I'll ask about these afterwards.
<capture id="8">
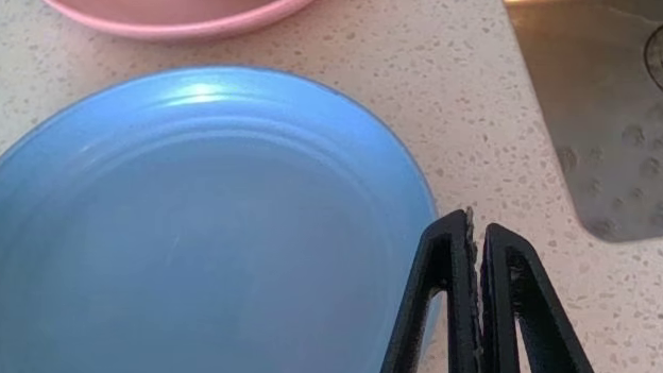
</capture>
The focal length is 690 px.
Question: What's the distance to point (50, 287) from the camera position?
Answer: approximately 12.1 inches

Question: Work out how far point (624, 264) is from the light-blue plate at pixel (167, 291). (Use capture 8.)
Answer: approximately 7.8 inches

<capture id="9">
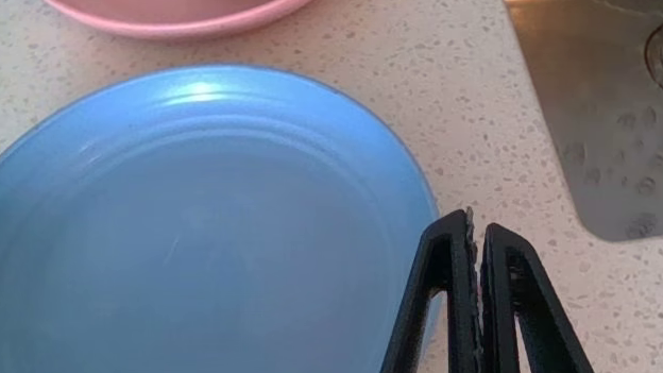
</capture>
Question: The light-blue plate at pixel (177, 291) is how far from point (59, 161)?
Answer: approximately 3.3 inches

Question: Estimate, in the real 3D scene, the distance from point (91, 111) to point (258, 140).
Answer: approximately 3.1 inches

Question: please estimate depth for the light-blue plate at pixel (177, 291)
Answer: approximately 11.8 inches

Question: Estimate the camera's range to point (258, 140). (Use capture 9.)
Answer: approximately 13.1 inches

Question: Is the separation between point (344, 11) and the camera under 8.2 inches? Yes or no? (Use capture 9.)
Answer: no

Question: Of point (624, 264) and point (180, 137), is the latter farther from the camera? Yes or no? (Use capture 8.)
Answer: yes

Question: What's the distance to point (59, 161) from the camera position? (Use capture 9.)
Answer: approximately 13.0 inches

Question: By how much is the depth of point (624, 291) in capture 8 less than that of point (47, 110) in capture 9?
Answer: 3.4 inches

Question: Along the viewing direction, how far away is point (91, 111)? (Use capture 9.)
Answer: approximately 13.2 inches

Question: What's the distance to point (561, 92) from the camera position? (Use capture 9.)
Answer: approximately 25.3 inches

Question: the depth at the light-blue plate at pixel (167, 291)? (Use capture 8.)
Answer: approximately 11.8 inches

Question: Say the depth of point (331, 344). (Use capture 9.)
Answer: approximately 10.9 inches

